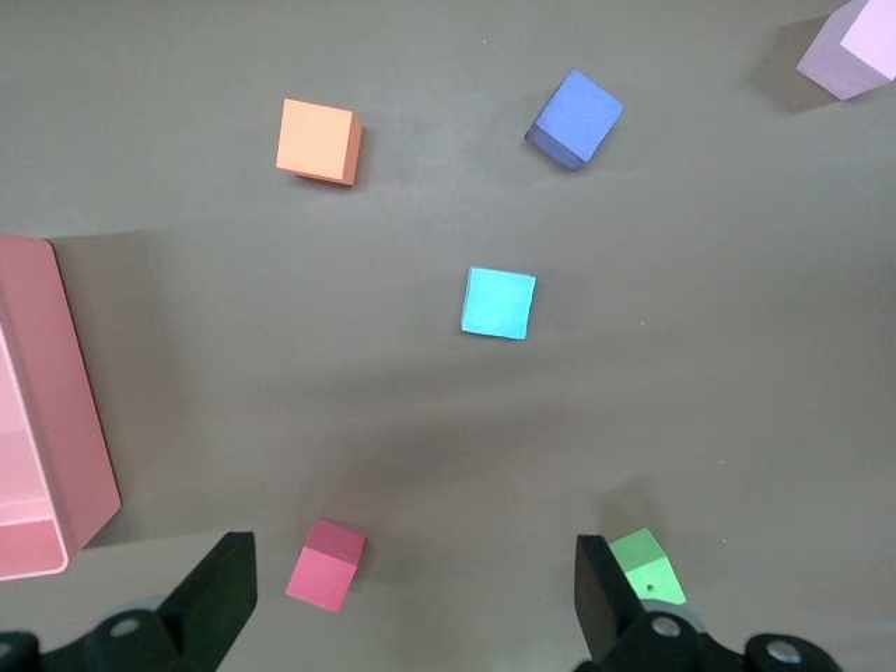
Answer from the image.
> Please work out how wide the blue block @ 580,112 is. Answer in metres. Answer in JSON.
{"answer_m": 0.057}
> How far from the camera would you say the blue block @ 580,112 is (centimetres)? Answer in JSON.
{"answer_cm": 47.6}
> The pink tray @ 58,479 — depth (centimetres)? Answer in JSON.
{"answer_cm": 50.0}
